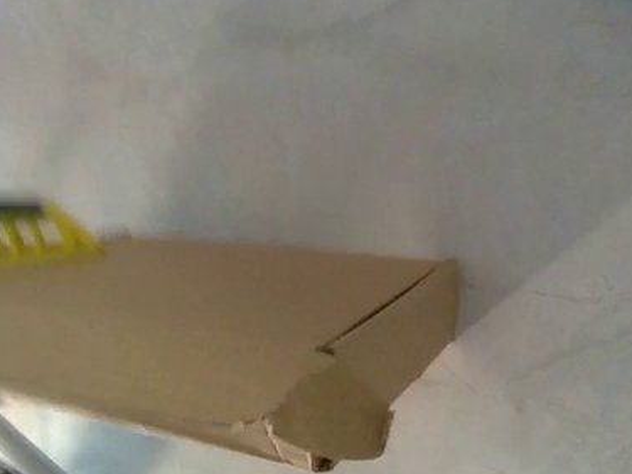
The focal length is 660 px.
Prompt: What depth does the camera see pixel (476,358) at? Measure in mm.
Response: 310 millimetres.

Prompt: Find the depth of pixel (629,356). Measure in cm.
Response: 26.6 centimetres.

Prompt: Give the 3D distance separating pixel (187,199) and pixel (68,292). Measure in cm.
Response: 19.7 centimetres.

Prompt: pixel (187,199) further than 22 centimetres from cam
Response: Yes.

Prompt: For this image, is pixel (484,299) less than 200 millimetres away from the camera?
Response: No.

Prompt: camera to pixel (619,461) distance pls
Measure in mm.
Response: 266 millimetres.

